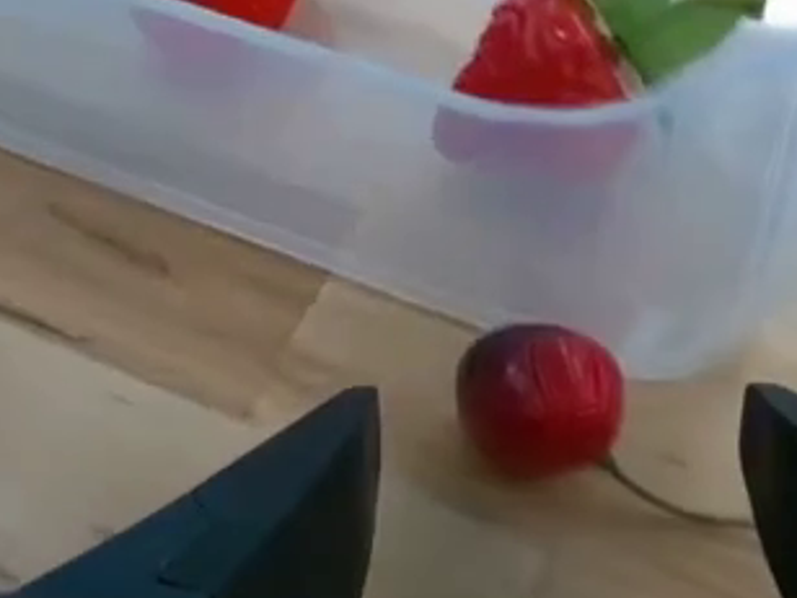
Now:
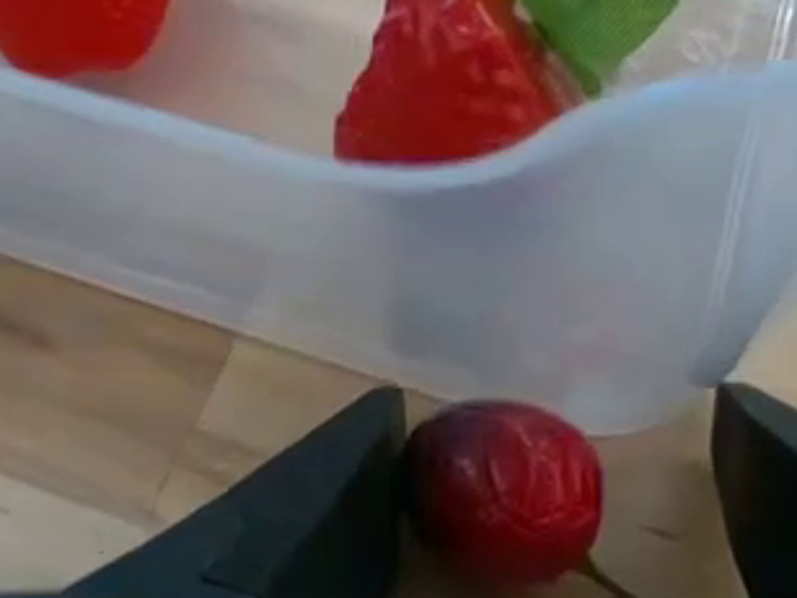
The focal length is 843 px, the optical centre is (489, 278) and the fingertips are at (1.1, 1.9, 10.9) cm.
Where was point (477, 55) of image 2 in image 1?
[570, 54]
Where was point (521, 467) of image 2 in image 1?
[560, 370]
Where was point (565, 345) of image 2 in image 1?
[616, 299]
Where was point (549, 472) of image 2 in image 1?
[584, 377]
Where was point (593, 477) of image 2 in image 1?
[618, 389]
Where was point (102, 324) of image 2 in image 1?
[214, 259]
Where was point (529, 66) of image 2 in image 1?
[608, 67]
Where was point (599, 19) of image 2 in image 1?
[668, 35]
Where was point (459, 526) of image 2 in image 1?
[500, 420]
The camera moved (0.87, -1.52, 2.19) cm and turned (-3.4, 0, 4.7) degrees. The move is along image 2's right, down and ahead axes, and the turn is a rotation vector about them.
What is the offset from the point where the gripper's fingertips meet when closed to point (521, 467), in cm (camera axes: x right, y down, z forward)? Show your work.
In image 1: (560, 370)
Lens distortion: small
With the camera's turn undone = (560, 370) rotated by (3.4, 0, -4.7) degrees = (565, 314)
Shift in y = 314 - 467 = -153 px
Pixels from centre = 314 - 278 = 36 px
Depth = (focal length * move down - pixels from centre * move ahead) / shift = (843 * (-1.52) - 36 * 2.19) / (-153) = (-1281.36 - 78.84) / (-153) = -1360.2 / (-153) = 8.9 cm
Right of the camera = (x - centre x) * depth / focal length = (521 - 489) * 8.9 / 843 = 0.3 cm
Down from the camera = (y - centre y) * depth / focal length = (467 - 278) * 8.9 / 843 = 2.0 cm
From the fingertips = (right, down, depth) - fingertips = (0.3, 2.0, 8.9) - (1.1, 1.9, 10.9) = (-0.8, 0.1, -2.0) cm
Between the fingers? yes
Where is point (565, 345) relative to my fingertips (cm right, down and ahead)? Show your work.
In image 1: (616, 299)
Lens distortion: small
With the camera's turn undone = (616, 299) rotated by (3.4, 0, -4.7) degrees = (615, 239)
Shift in y = 239 - 345 = -106 px
Pixels from centre = 239 - 278 = -39 px
Depth = (focal length * move down - pixels from centre * move ahead) / shift = (843 * (-1.52) - (-39) * 2.19) / (-106) = (-1281.36 - (-85.41)) / (-106) = -1195.95 / (-106) = 11.3 cm
Right of the camera = (x - centre x) * depth / focal length = (565 - 489) * 11.3 / 843 = 1.0 cm
Down from the camera = (y - centre y) * depth / focal length = (345 - 278) * 11.3 / 843 = 0.9 cm
From the fingertips = (right, down, depth) - fingertips = (1.0, 0.9, 11.3) - (1.1, 1.9, 10.9) = (-0.1, -1.0, 0.4) cm
Between the fingers? maybe
